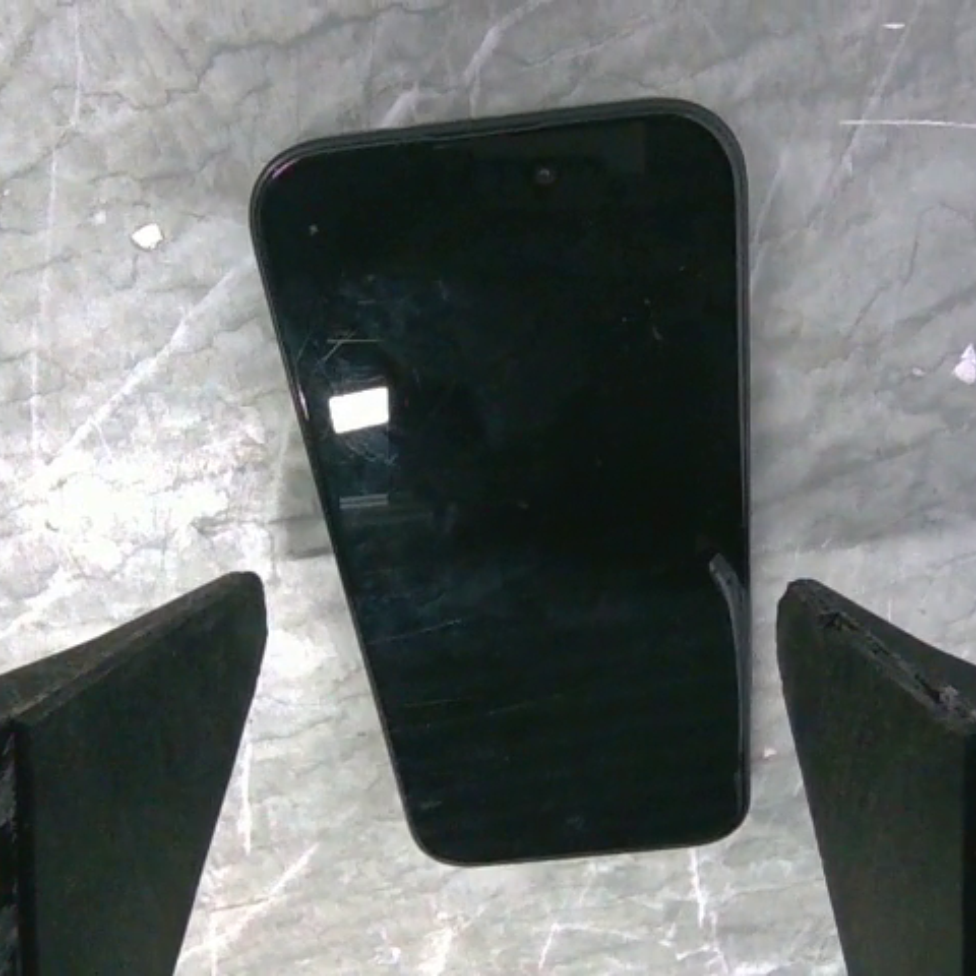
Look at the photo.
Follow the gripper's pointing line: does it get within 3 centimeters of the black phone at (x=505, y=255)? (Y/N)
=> N
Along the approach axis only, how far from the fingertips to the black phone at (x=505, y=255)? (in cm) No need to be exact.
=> 3
